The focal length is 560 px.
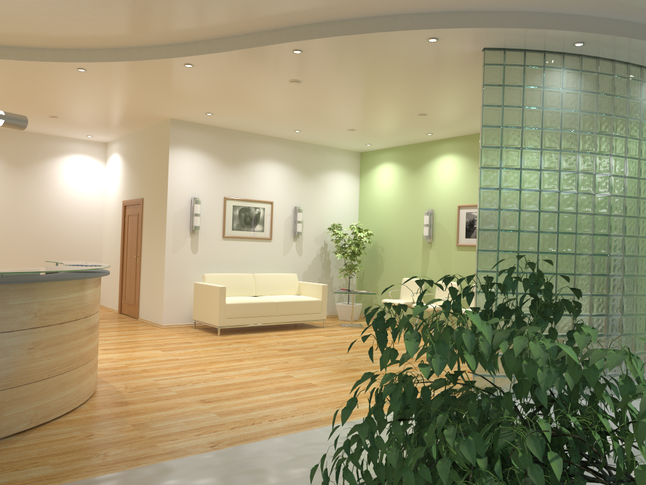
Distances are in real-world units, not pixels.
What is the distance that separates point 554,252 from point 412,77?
2517mm

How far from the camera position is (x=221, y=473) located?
3.36 meters

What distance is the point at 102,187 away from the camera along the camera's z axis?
1141 cm

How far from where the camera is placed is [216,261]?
31.1 feet

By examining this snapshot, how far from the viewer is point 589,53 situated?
543 centimetres

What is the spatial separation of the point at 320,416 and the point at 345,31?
3.45 metres

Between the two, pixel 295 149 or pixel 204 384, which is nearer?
pixel 204 384

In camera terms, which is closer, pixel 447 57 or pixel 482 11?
pixel 482 11

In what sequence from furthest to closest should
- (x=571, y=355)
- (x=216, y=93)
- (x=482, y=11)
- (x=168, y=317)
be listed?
(x=168, y=317)
(x=216, y=93)
(x=482, y=11)
(x=571, y=355)

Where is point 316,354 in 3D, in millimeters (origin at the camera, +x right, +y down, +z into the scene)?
(-85, 1438, 7185)

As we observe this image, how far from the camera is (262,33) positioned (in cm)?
556

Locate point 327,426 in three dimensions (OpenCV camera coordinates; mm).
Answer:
(32, 1416, 4308)

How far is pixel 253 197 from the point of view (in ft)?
32.5

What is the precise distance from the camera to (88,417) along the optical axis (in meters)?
4.32

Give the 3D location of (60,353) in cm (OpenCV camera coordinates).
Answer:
(-199, 85, 425)

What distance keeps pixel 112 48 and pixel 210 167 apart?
3.33 meters

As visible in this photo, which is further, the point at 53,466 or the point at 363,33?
the point at 363,33

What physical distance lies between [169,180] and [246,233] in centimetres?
165

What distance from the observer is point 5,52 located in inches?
247

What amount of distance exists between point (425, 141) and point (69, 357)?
7375 mm

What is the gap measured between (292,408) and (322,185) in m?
6.61

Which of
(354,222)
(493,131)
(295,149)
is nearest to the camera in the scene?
(493,131)

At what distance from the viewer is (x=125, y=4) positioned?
16.5 feet
